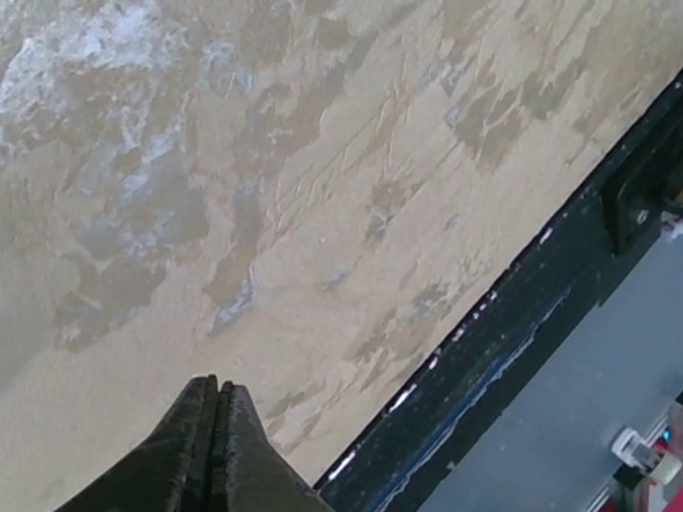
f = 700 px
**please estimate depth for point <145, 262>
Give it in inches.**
Its depth is about 7.9 inches.

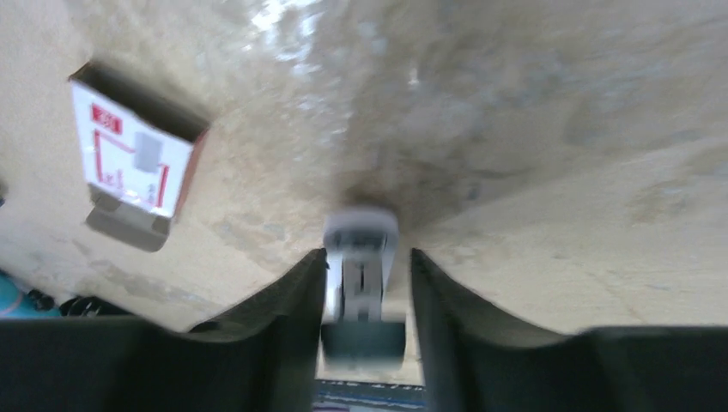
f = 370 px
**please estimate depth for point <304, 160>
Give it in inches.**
Its depth is about 5.3 inches.

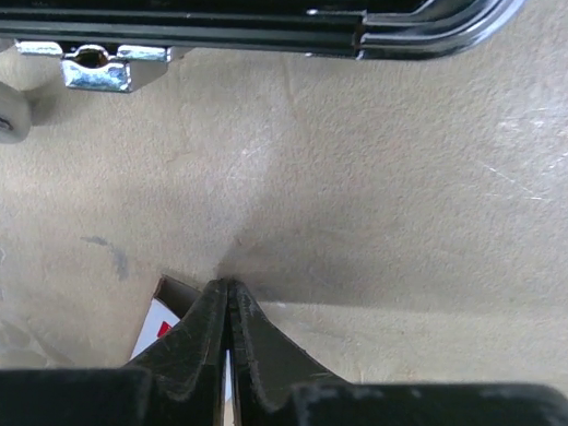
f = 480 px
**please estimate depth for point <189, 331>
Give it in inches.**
Its depth is about 3.8 inches.

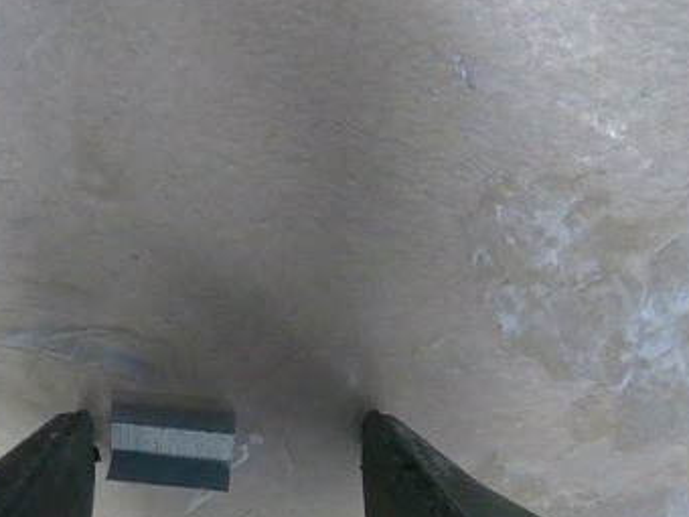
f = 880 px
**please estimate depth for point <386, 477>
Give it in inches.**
Its depth is about 5.0 inches.

